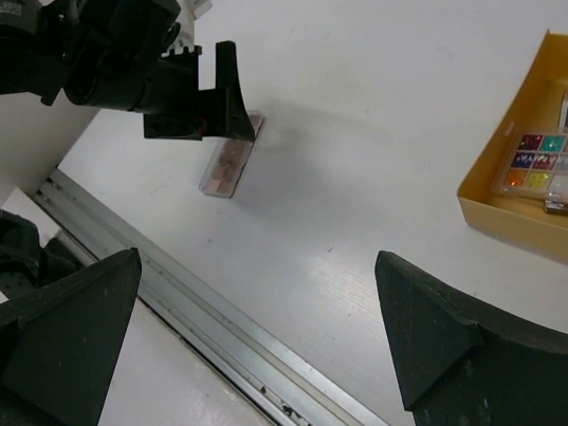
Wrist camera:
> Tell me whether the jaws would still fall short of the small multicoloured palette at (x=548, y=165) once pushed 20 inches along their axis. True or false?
false
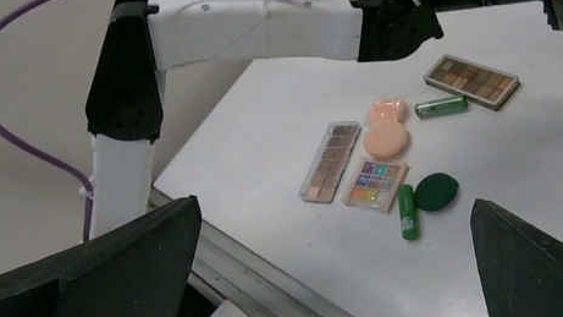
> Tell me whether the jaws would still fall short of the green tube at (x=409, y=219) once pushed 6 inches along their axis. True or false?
true
